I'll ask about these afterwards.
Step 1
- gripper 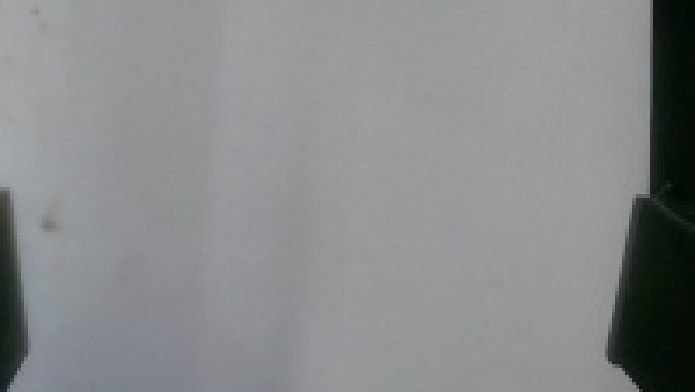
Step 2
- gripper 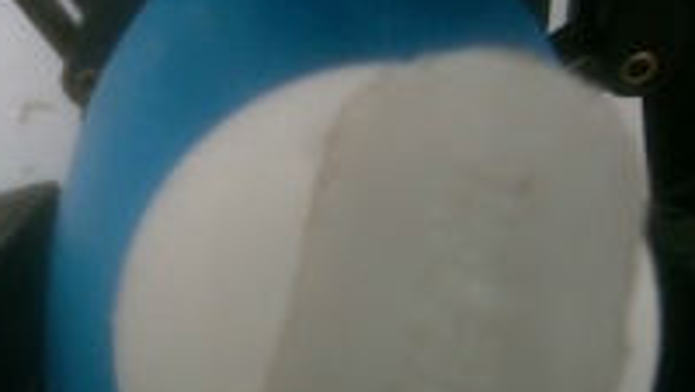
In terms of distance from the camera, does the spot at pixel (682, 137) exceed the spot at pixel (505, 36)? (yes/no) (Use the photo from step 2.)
yes
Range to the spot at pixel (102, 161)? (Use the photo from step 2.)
around 8.8 cm
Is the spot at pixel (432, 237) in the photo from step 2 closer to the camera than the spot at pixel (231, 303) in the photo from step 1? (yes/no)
yes
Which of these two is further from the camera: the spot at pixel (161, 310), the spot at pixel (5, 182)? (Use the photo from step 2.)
the spot at pixel (5, 182)
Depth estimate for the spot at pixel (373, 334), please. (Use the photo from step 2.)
around 7.3 cm
